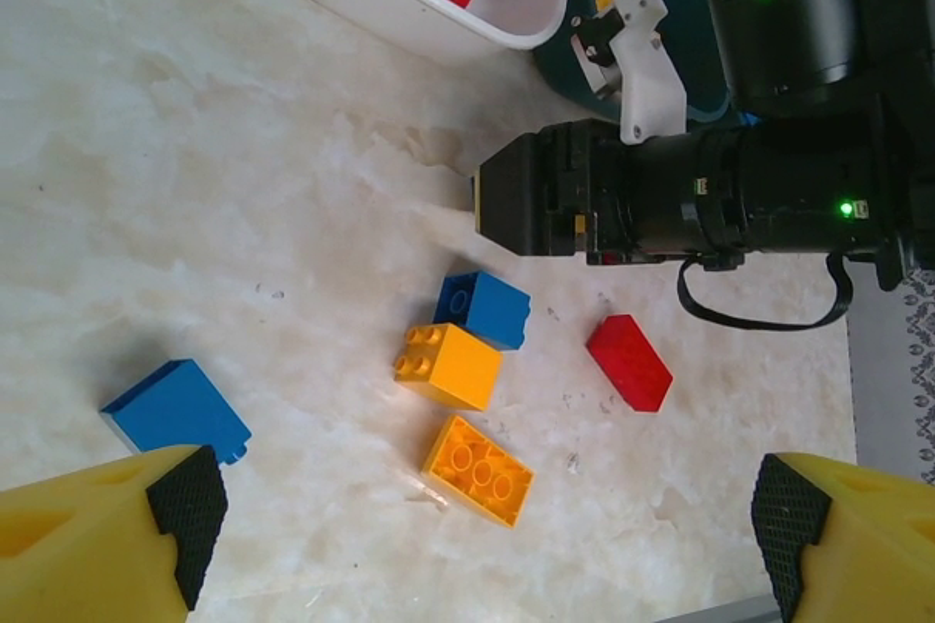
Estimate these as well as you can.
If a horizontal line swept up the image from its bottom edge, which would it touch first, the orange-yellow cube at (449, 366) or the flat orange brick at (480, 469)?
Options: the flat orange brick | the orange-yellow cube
the flat orange brick

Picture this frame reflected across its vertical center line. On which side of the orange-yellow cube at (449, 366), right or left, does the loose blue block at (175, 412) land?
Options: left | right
right

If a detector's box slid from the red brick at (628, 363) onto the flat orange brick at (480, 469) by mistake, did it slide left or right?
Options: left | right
left

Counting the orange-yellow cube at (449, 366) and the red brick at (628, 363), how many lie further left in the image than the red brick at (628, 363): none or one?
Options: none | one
one

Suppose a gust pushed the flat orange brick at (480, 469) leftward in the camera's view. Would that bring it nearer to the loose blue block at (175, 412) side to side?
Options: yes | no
yes

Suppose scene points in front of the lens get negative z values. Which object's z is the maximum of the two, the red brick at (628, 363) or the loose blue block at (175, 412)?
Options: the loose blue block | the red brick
the loose blue block

